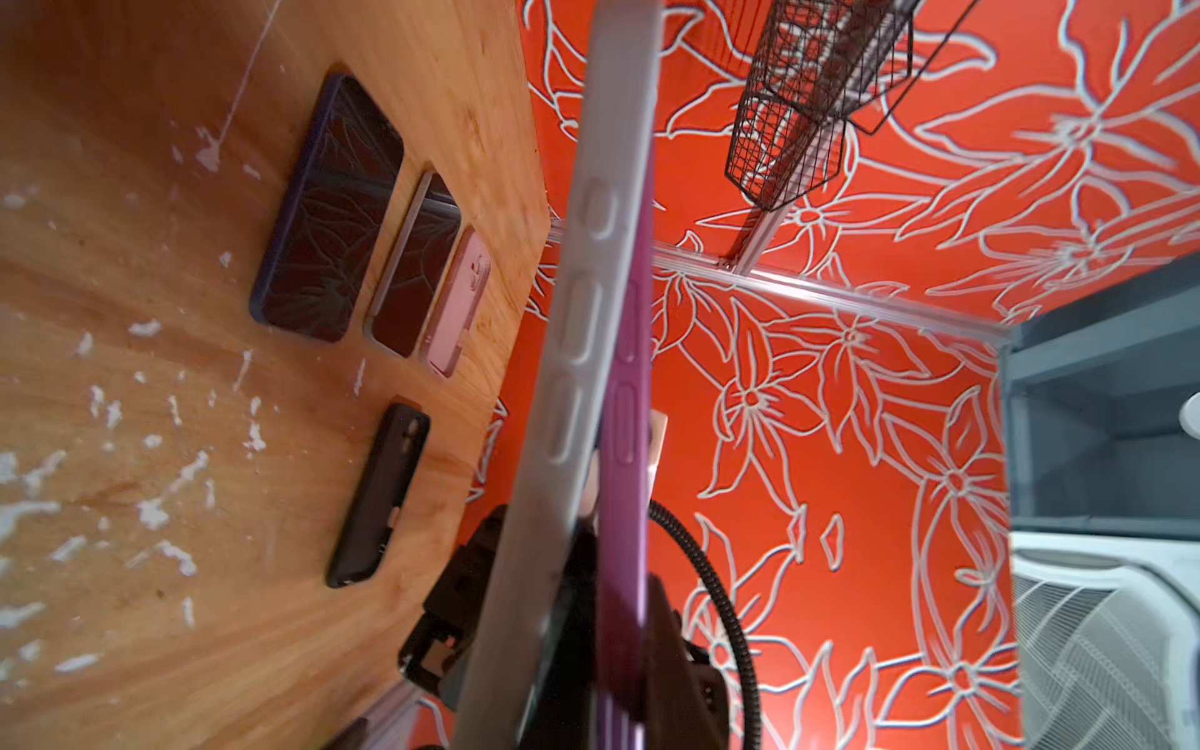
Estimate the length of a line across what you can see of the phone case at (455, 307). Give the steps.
Physical size ≈ 15.1 cm
Edges: (432, 369), (482, 240)
Size in the image = √((482 - 432)² + (369 - 240)²) = 138 px
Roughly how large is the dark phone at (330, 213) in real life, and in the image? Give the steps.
Physical size ≈ 14.7 cm
Edges: (293, 330), (369, 96)
Size in the image = √((369 - 293)² + (330 - 96)²) = 246 px
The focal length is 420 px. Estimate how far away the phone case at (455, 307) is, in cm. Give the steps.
Depth = focal length × physical size / size in the image = 420 × 15.1 / 138 = 46.0 cm
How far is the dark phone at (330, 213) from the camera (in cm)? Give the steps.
Depth = focal length × physical size / size in the image = 420 × 14.7 / 246 = 25.1 cm
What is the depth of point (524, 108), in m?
0.556
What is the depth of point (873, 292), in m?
0.843
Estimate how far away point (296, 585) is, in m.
0.310
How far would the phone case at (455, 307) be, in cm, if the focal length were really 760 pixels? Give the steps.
Depth = focal length × physical size / size in the image = 760 × 15.1 / 138 = 83.2 cm
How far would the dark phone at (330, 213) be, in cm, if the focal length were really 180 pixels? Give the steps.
Depth = focal length × physical size / size in the image = 180 × 14.7 / 246 = 10.8 cm
